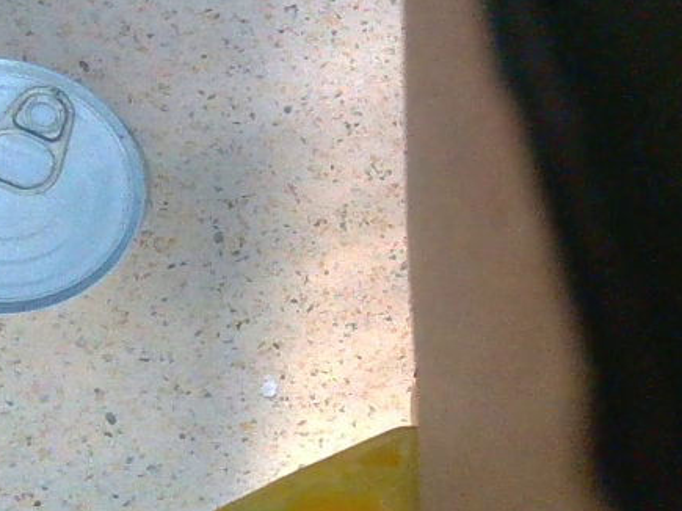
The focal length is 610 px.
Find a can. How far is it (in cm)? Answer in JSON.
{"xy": [36, 166], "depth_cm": 18.1}
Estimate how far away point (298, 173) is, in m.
0.272
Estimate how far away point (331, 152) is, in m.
0.277
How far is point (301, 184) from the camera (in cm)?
27.2
